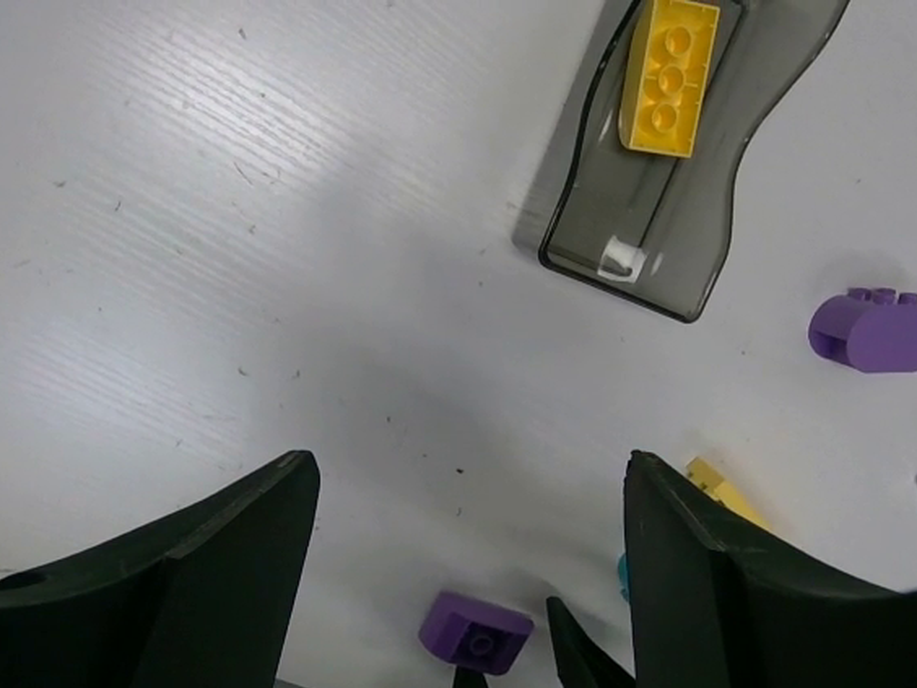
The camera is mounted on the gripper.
1. A crop window is centered on the rounded purple lego at (878, 330). To re-center it on the small purple lego at (477, 628), which way should it slide, left or right?
left
2. After the wrist spins the camera half a turn around its viewing axis, where would the rounded purple lego at (878, 330) be relative to the small purple lego at (477, 628): right or left?
left
